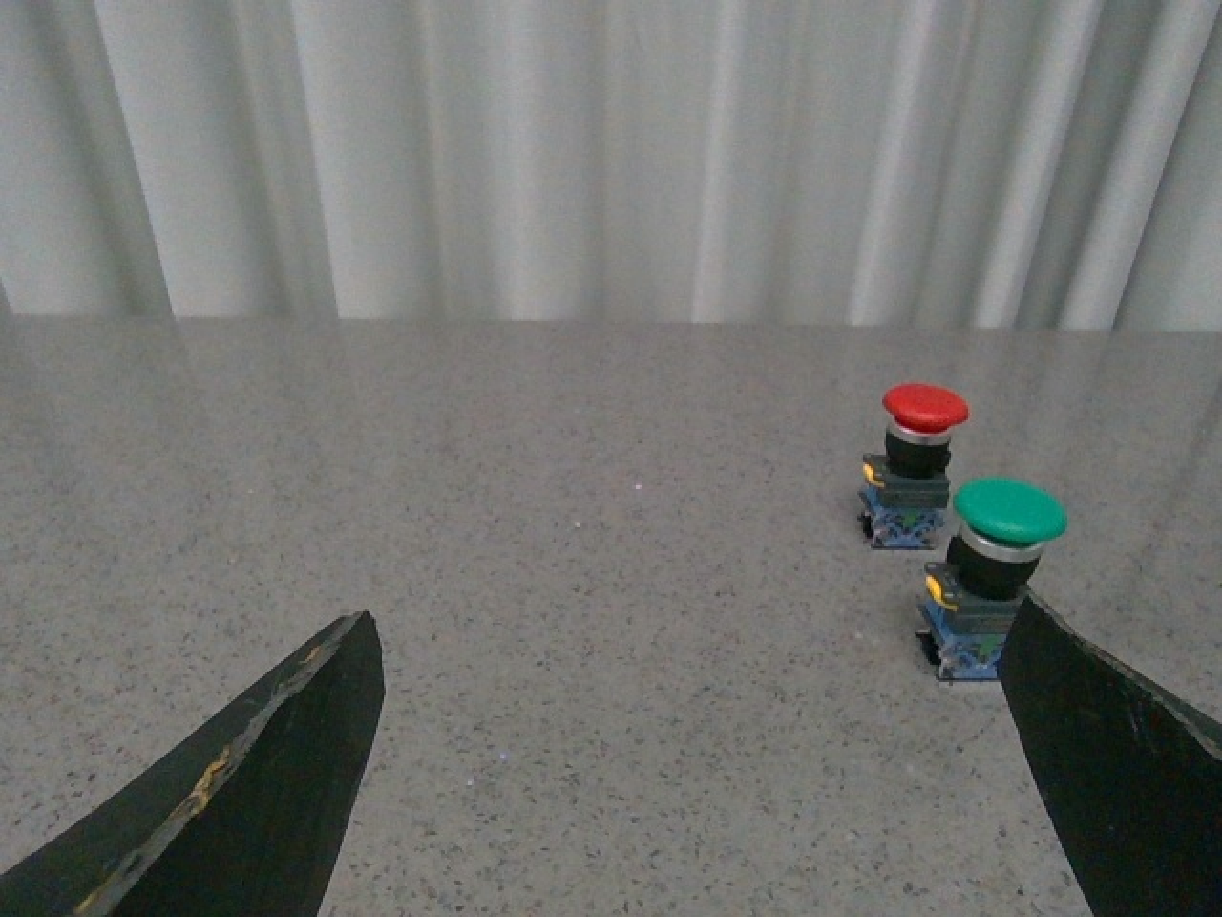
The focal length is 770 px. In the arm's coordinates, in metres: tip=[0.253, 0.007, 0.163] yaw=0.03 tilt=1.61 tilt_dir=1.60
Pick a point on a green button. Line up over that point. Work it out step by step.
Green button: pixel (993, 574)
Spot straight below the gripper: below the image
Gap right in the image: about 0.134 m
Gap up in the image: about 0.147 m
Image right, in the arm's axes = (cos(yaw), sin(yaw)) = (cos(0.03), sin(0.03)) = (1.000, 0.030)
Image up, in the arm's axes = (-sin(yaw), cos(yaw)) = (-0.030, 1.000)
Move = gap right * image right + gap up * image up = 0.134 * (1.000, 0.030) + 0.147 * (-0.030, 1.000) = (0.130, 0.151) m
New position = tip + move = (0.253, 0.007) + (0.130, 0.151) = (0.383, 0.158) m
Distance to move = sqrt(0.130^2 + 0.151^2) = 0.199 m
Lined up before moving (within 0.02 m)? 0.199 >= 0.02, so no
